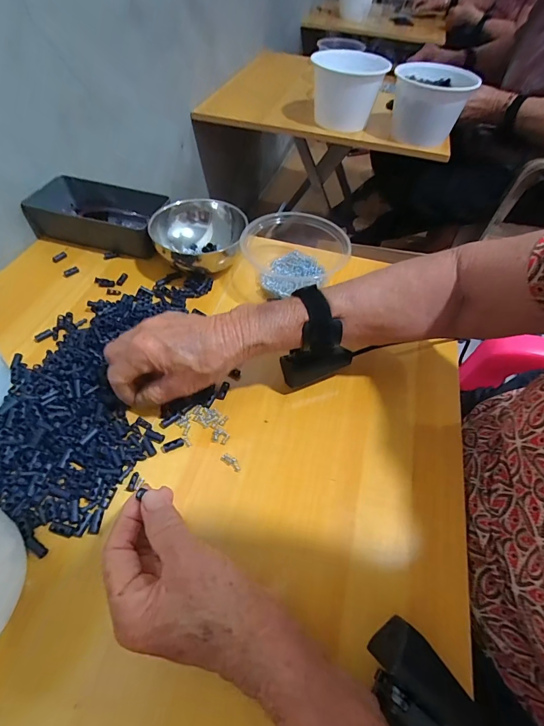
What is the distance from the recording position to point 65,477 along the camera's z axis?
310 millimetres

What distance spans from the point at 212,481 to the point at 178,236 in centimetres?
33.4

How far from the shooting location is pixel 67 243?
1.683ft

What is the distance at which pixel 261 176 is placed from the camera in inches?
52.08

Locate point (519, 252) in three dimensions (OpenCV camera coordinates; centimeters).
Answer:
(18.4, -8.3, 26.6)

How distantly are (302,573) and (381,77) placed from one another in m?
0.884

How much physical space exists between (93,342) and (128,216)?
0.774 ft

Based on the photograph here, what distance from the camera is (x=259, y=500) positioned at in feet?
1.018

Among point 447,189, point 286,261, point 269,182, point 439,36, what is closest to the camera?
point 286,261

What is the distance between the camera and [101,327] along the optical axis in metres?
0.403

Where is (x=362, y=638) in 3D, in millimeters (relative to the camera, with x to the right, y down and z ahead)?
(63, 191, 248)

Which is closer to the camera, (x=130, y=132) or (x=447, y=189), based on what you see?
(x=130, y=132)

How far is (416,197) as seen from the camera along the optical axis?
0.915 metres

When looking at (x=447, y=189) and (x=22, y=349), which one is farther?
(x=447, y=189)

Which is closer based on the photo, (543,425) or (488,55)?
(543,425)

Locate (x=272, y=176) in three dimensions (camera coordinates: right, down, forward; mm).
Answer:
(3, -696, 1329)

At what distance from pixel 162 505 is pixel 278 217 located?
14.95 inches

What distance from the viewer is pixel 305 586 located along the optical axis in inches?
10.68

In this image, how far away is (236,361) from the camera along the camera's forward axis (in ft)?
1.009

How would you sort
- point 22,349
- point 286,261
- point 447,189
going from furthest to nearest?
point 447,189
point 286,261
point 22,349

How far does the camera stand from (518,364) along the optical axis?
1.505 ft

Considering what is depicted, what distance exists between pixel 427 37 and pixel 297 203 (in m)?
1.159

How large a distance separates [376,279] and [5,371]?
38.2cm
